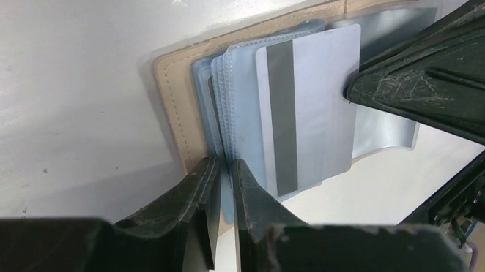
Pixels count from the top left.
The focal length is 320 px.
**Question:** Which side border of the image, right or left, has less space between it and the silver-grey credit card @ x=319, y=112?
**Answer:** right

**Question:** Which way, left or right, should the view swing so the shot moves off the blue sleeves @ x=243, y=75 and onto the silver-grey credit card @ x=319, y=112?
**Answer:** right

